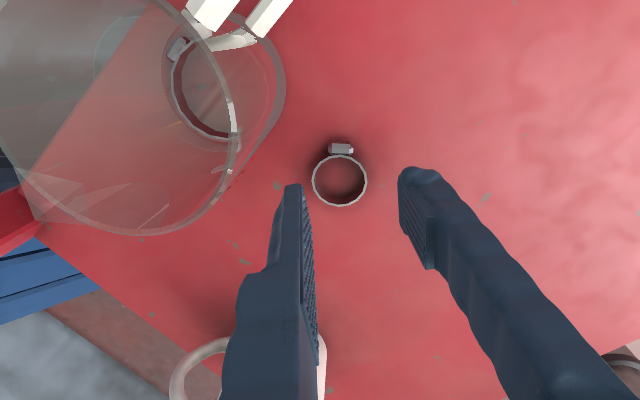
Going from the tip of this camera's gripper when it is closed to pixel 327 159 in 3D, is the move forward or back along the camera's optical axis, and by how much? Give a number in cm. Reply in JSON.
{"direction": "forward", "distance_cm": 2.3}

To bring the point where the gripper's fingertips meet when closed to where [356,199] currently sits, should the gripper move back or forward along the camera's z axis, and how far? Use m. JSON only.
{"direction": "forward", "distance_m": 0.033}

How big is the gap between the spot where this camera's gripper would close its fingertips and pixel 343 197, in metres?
0.051

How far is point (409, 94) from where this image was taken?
216 millimetres

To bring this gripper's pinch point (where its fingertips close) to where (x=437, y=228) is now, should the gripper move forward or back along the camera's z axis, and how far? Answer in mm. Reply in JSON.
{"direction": "back", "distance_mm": 51}

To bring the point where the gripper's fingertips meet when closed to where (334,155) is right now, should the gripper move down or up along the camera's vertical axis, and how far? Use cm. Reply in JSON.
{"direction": "up", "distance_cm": 3.4}

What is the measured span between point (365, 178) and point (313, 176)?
3.4cm

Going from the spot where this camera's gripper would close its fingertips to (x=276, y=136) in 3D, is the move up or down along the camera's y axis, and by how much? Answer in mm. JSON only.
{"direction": "up", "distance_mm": 48}

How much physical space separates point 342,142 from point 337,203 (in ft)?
0.138

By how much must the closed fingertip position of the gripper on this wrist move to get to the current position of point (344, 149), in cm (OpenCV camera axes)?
(2.2, -3.7, 1.9)

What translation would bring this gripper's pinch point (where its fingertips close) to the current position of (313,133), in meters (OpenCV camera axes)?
(0.002, -0.049, 0.028)

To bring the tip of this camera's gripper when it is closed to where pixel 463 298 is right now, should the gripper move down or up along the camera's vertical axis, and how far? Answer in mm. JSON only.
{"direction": "down", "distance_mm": 33}

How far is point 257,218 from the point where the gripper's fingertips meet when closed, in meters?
0.071

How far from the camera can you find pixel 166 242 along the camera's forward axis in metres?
0.279

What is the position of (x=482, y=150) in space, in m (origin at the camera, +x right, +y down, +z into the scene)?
(0.105, -0.032, 0.226)

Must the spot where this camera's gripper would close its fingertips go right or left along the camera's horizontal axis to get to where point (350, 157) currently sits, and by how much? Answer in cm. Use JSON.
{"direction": "right", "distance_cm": 2.6}

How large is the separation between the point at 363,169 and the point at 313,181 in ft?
0.111

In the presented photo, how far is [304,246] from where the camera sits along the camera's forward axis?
14.9 cm

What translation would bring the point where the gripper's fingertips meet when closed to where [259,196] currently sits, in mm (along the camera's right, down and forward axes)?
(-37, -8, 51)

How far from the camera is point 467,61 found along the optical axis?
8.08 inches
